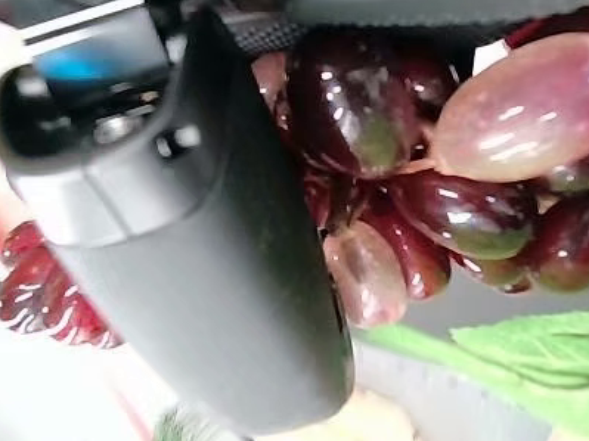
Tell me how far into the scene the spot at pixel (269, 160) sits, measured from the camera.
Answer: Around 6.5cm.
Can you see whether the spot at pixel (504, 263) or the spot at pixel (287, 58) is farther from the camera?
Answer: It's the spot at pixel (504, 263).
Looking at this photo, what's the depth of the spot at pixel (300, 301)?
Answer: It's 7.6cm away.
Estimate depth: the spot at pixel (239, 34).
Answer: The spot at pixel (239, 34) sits about 7.4cm away.
